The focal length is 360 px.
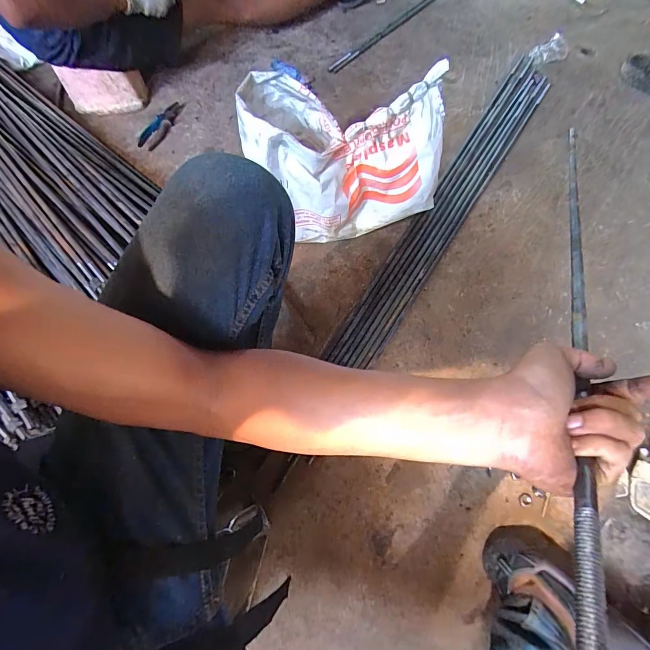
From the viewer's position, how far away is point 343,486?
64.6 cm

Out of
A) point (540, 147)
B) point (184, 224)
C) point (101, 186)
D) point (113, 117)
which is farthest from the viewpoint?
point (113, 117)

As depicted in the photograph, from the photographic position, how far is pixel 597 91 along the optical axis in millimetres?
983

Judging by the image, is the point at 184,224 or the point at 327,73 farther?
the point at 327,73

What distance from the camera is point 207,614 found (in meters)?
0.34

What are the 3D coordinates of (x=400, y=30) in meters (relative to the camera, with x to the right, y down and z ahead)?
(0.237, -0.921, 1.121)

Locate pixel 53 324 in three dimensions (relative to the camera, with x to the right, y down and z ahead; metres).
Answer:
(-0.170, 0.000, 0.225)

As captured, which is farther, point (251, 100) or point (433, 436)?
point (251, 100)

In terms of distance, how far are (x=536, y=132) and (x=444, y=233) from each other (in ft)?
1.31

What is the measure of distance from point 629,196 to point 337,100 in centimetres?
79.5

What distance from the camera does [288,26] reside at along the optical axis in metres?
1.16

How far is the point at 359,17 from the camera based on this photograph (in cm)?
125.4

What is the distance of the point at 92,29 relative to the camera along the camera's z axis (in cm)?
88.7

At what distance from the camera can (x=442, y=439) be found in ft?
0.77

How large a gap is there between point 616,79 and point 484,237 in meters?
0.66

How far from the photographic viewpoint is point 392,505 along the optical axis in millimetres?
630

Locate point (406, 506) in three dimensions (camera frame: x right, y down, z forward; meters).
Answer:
(0.143, 0.319, 0.629)

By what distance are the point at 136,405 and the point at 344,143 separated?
63.4 centimetres

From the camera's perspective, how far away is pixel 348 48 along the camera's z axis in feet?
3.49

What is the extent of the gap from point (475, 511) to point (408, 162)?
26.74 inches

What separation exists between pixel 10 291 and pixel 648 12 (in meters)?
1.80

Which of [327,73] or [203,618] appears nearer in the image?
[203,618]

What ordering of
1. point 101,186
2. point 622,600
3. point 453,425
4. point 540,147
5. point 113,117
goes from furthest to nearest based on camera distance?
point 113,117, point 540,147, point 101,186, point 622,600, point 453,425
